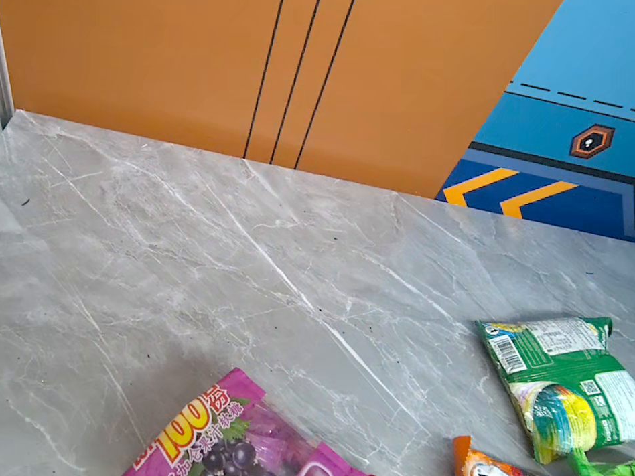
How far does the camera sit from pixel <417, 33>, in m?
0.546 m
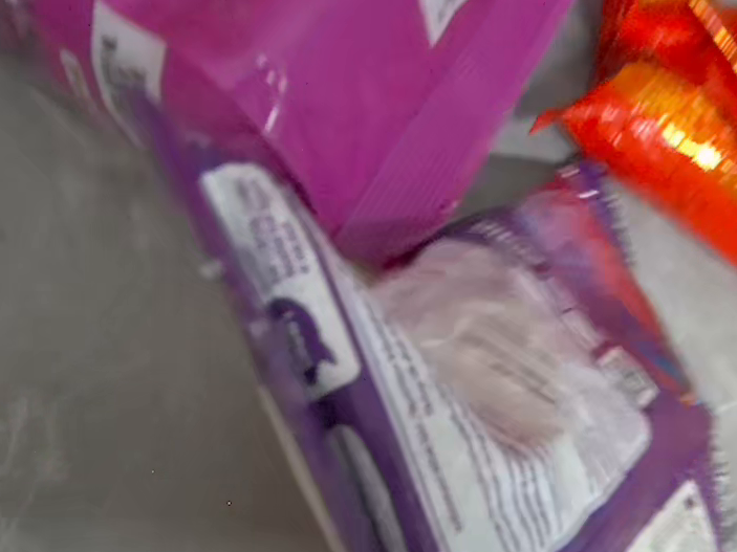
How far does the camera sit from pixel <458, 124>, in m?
0.148 m
